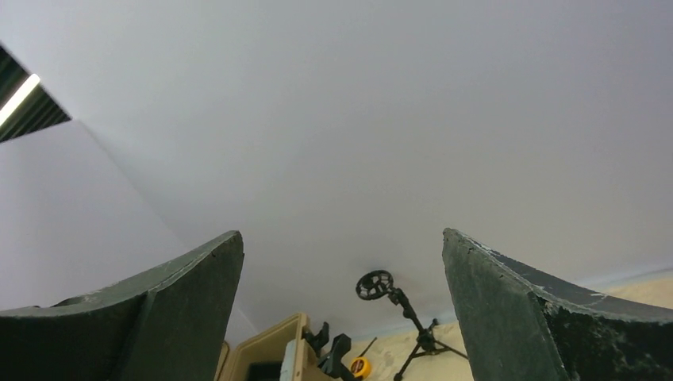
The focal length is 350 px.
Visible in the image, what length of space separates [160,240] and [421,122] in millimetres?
779

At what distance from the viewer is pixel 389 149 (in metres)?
0.712

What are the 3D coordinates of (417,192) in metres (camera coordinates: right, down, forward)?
(0.159, -0.006, 0.743)

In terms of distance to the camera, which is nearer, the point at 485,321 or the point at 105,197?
the point at 485,321

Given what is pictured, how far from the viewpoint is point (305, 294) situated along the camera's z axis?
0.992m

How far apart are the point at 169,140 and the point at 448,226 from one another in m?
0.698

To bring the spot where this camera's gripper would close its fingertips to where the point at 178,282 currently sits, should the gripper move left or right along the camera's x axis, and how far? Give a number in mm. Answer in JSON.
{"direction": "left", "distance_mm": 41}

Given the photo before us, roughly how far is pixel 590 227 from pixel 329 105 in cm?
57.9

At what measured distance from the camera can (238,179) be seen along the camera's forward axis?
850 millimetres

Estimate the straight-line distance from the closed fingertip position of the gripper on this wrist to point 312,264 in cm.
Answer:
79.6

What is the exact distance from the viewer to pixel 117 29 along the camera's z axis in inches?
29.16

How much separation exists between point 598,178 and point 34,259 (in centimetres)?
114.3

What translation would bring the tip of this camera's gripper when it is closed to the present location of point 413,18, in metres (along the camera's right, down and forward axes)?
(0.122, -0.330, 0.441)

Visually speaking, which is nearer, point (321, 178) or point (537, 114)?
point (537, 114)

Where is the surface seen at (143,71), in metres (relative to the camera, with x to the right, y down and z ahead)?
(-0.452, -0.281, 0.773)

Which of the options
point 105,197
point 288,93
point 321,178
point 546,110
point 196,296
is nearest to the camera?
point 196,296

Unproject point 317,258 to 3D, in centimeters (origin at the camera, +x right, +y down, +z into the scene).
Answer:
(-6.6, 16.6, 90.8)

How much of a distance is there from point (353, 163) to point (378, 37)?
0.255m

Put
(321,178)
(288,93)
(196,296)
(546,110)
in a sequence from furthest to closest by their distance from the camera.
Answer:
(321,178)
(288,93)
(546,110)
(196,296)

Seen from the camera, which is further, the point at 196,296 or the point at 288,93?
the point at 288,93

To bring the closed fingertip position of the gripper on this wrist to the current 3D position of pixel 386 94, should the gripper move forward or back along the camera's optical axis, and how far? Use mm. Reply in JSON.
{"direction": "forward", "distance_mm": 512}

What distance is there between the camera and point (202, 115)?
31.02 inches

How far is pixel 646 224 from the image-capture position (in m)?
0.653

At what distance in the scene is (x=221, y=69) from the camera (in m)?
0.722

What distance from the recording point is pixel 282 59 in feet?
2.228

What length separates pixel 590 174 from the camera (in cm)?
63.4

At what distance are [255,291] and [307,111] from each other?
60.0 cm
